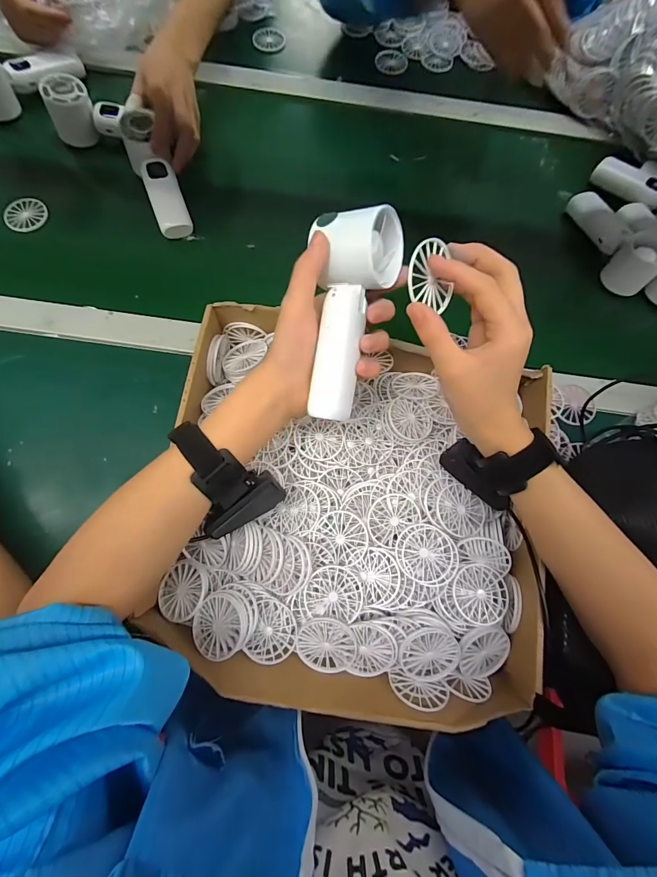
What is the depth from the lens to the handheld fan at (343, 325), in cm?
27.6
